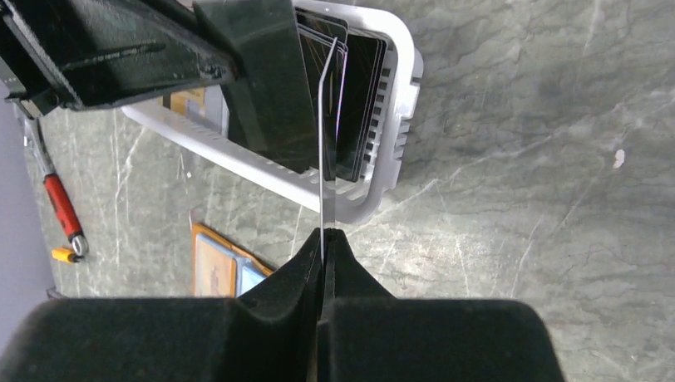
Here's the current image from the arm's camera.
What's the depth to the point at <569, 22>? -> 0.154 m.
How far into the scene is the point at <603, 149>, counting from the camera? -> 0.156 m.
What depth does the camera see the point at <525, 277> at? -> 0.186 m.
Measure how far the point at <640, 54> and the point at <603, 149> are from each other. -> 0.039 m.
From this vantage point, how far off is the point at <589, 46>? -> 0.152 m.
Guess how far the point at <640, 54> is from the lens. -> 0.142 m.
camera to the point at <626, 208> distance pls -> 0.155 m.
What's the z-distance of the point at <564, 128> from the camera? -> 0.163 m.
